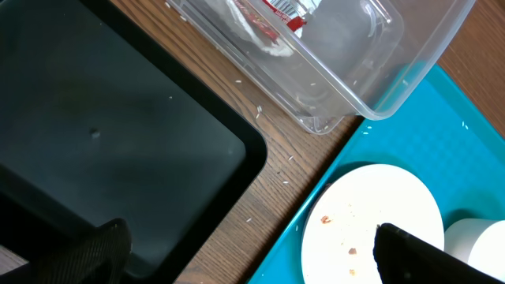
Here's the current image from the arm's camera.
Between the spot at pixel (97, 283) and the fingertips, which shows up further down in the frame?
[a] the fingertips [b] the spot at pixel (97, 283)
[b] the spot at pixel (97, 283)
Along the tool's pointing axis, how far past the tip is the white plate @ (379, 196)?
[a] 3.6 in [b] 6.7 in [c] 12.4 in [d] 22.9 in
[b] 6.7 in
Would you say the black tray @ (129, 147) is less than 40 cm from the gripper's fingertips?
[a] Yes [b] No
[a] Yes
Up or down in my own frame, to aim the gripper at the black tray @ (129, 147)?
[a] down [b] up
[a] down
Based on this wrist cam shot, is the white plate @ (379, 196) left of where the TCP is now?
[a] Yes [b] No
[b] No
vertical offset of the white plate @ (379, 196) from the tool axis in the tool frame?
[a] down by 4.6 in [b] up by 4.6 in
[a] down by 4.6 in
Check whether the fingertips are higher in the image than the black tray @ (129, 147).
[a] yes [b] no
[b] no
